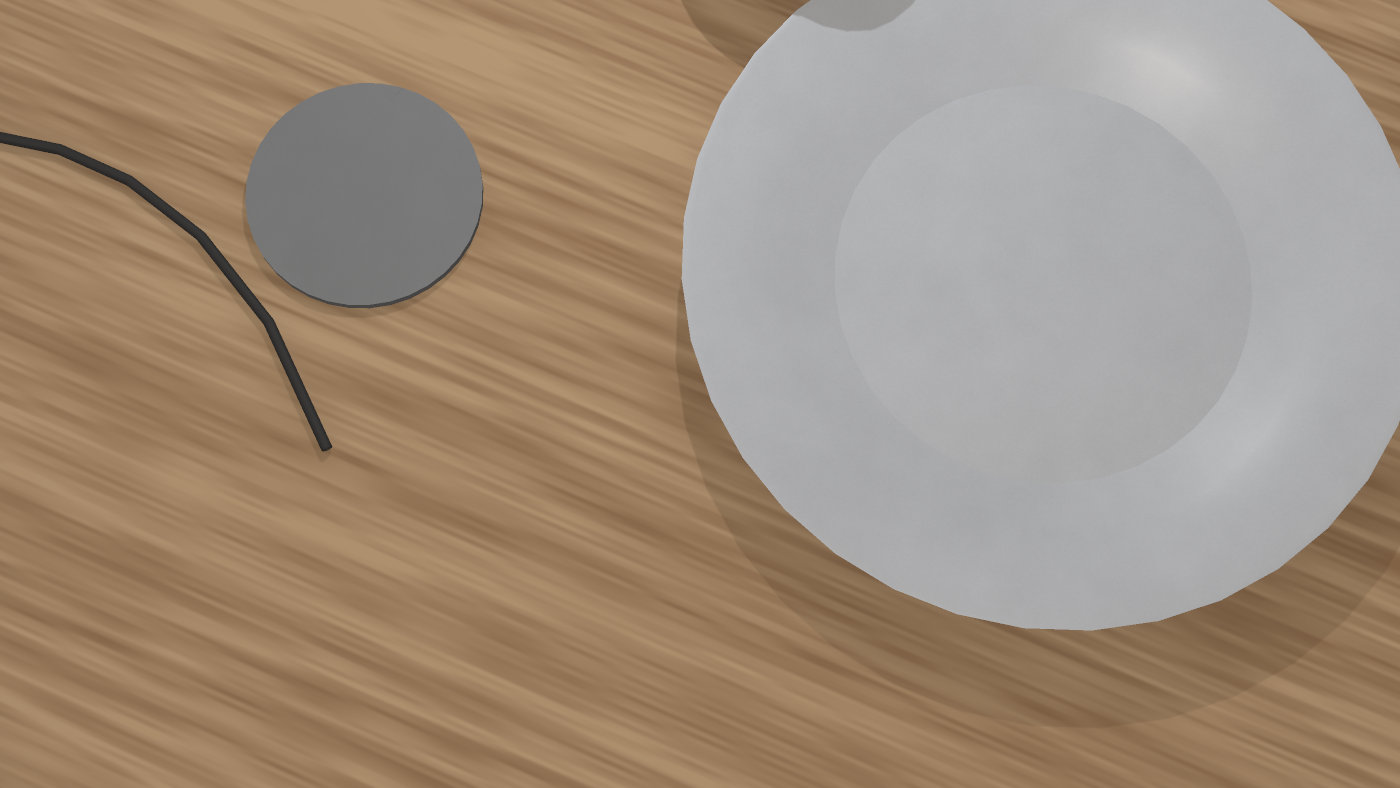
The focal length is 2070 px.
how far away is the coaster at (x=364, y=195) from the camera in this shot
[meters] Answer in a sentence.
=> From where the picture was taken, the coaster at (x=364, y=195) is about 0.771 m away.
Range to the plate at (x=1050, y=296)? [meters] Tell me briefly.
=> The depth of the plate at (x=1050, y=296) is 0.764 m.
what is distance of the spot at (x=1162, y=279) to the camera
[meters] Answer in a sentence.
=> From where the picture was taken, the spot at (x=1162, y=279) is about 0.766 m away.
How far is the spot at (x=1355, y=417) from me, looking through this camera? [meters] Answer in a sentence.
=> The camera is separated from the spot at (x=1355, y=417) by 0.736 m.
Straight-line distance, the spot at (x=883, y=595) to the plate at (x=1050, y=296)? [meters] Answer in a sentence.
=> As the crow flies, the spot at (x=883, y=595) to the plate at (x=1050, y=296) is 0.128 m.
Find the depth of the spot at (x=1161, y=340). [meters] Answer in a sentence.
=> As far as I can tell, the spot at (x=1161, y=340) is 0.760 m from the camera.
